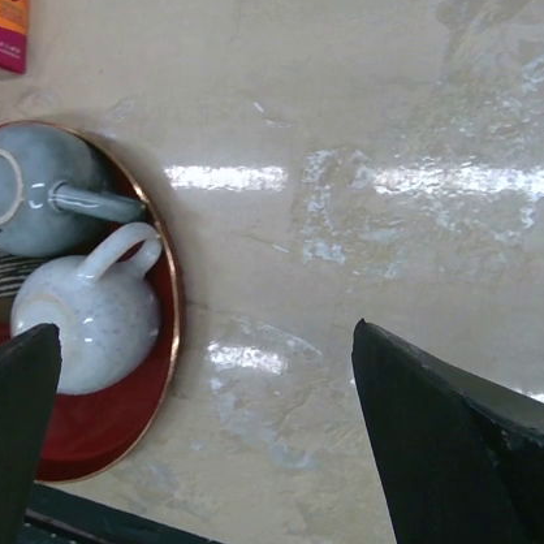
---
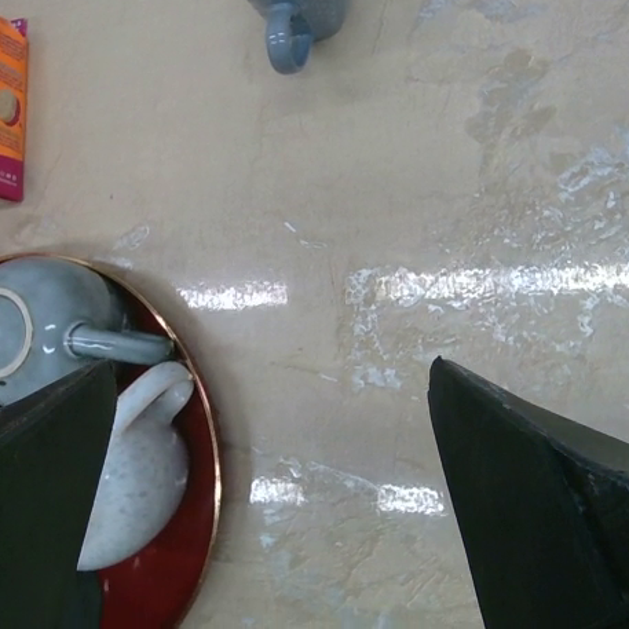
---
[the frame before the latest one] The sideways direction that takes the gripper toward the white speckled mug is left.
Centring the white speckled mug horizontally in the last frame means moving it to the right.
